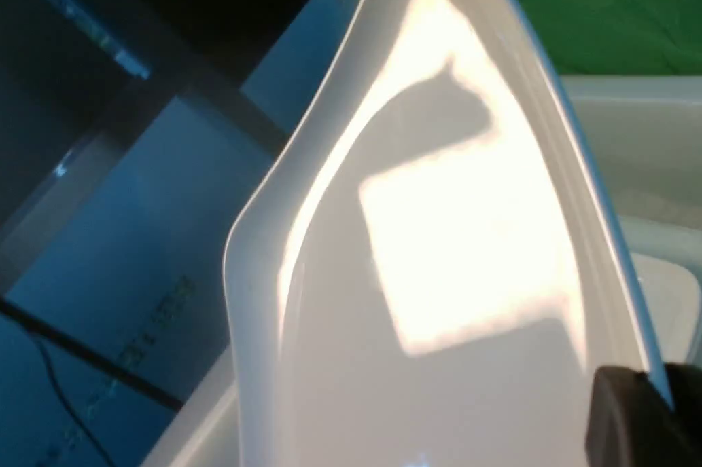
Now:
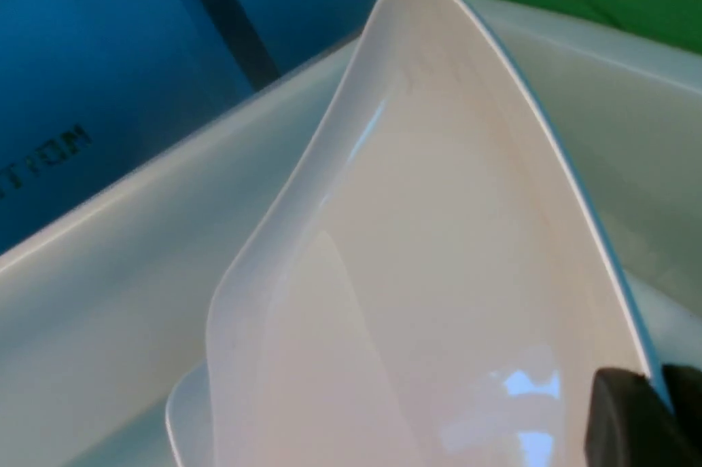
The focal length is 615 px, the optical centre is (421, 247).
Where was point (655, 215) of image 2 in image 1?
[655, 178]
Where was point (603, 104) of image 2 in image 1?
[596, 124]
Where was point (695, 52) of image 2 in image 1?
[640, 74]
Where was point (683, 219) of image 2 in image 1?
[671, 174]
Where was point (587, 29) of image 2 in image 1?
[570, 81]
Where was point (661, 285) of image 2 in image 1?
[679, 220]
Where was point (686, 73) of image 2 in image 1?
[636, 92]
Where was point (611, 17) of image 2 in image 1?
[582, 68]
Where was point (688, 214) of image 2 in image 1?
[673, 170]
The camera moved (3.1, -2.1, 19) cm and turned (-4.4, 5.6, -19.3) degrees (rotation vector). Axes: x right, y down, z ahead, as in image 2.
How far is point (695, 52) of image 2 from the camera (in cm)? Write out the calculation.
In image 1: (640, 74)
Lens distortion: small
Corrected for the turn = (640, 74) rotated by (4.4, -5.6, 19.3) degrees = (630, 101)
Disparity in x = 630 - 695 = -65 px
Pixels from centre = 630 - 421 = 209 px
Depth = (focal length * move right - pixels from centre * move ahead) / disparity = (615 * 3.1 - 209 * 19) / (-65) = (1906.5 - 3971) / (-65) = -2064.5 / (-65) = 31.8 cm
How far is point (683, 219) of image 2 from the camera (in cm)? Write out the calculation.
In image 1: (671, 174)
Lens distortion: small
Corrected for the turn = (671, 174) rotated by (4.4, -5.6, 19.3) degrees = (623, 205)
Disparity in x = 623 - 683 = -60 px
Pixels from centre = 623 - 421 = 202 px
Depth = (focal length * move right - pixels from centre * move ahead) / disparity = (615 * 3.1 - 202 * 19) / (-60) = (1906.5 - 3838) / (-60) = -1931.5 / (-60) = 32.2 cm
